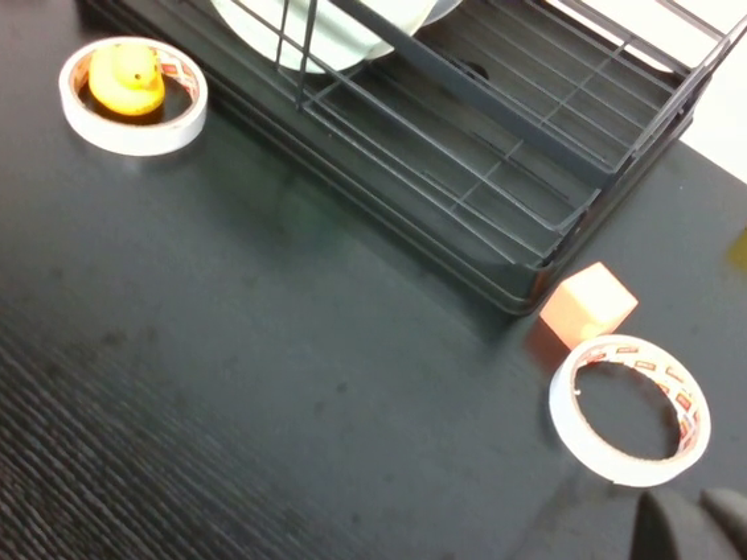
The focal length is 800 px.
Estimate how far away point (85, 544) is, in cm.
39.2
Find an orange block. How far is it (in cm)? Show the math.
Pixel: (590, 304)
Opposite edges: (558, 335), (615, 278)
Size in the image = √((615 - 558)² + (335 - 278)²) = 81 px
Actual size ≈ 5.0 cm
Depth = focal length · actual size / size in the image = 800 · 5.0 / 81 = 49.4 cm
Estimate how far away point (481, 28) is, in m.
0.667
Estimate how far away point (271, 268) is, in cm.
50.2
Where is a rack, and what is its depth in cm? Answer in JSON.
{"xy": [507, 124], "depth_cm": 43.9}
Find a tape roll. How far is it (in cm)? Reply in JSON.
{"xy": [633, 353], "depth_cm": 51.6}
